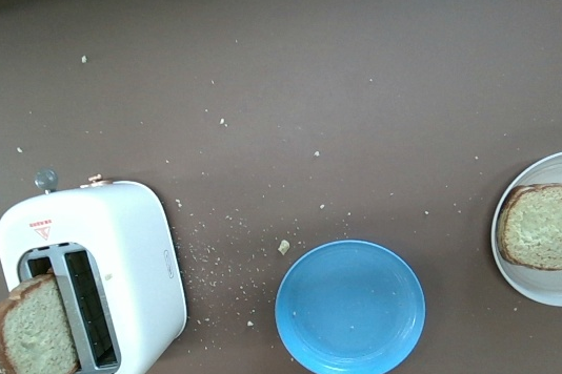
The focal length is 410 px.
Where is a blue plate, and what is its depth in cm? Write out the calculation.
Position in the image: (350, 309)
Endpoints: (276, 310), (424, 310)
Span in the image = 424 - 276 = 148 px
True span ~ 19.7 cm
Distance from the camera = focal length * true span / span in the image = 410 * 19.7 / 148 = 54.6 cm
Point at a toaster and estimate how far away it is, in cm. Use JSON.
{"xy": [100, 233], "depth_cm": 40.6}
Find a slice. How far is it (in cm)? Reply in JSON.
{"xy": [29, 347], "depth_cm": 38.4}
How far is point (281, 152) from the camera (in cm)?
53.5
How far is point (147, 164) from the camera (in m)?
0.551
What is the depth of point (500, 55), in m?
0.493
